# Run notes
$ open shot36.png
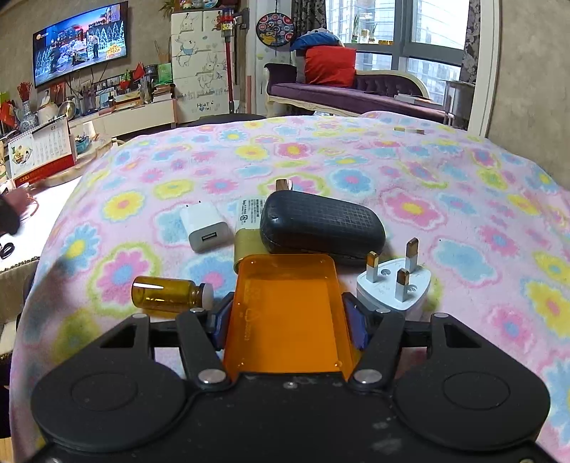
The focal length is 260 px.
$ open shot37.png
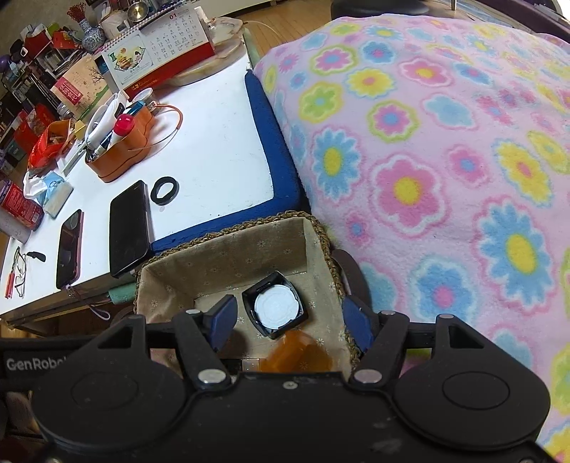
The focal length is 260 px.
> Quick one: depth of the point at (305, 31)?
128.1 cm
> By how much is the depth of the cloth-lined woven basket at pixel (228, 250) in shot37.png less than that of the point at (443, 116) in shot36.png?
73.5 cm
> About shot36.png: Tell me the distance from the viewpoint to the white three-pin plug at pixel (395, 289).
10.9 cm
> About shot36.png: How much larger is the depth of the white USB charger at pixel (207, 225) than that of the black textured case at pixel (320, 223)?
2.9 cm
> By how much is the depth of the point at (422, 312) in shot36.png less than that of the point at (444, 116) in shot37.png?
6.0 cm
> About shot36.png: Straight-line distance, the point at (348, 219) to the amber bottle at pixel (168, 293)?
12.4 cm
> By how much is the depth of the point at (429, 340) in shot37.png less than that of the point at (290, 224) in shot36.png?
7.8 cm
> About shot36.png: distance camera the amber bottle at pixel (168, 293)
14.4 cm
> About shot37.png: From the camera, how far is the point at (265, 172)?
34.3 cm
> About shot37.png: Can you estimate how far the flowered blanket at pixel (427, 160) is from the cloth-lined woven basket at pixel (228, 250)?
21.8 cm
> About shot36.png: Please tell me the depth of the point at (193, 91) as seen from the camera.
228.9 cm
